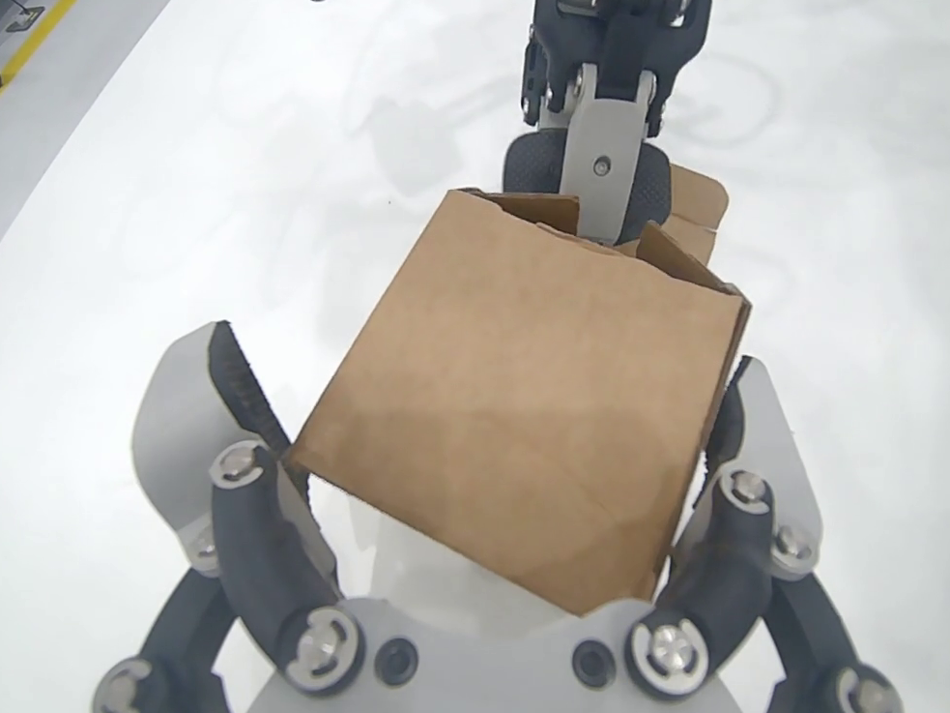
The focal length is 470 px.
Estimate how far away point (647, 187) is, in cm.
15.3
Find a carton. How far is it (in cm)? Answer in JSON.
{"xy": [530, 399], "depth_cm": 10.1}
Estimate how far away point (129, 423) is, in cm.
18.8
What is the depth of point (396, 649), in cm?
6.0
